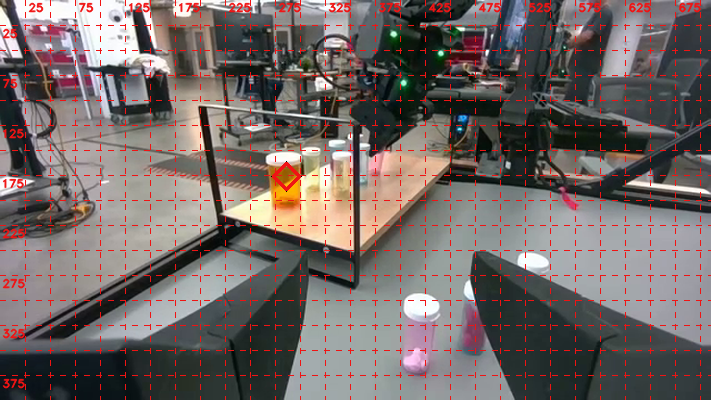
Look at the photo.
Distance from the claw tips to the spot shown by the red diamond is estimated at 15.3 inches.
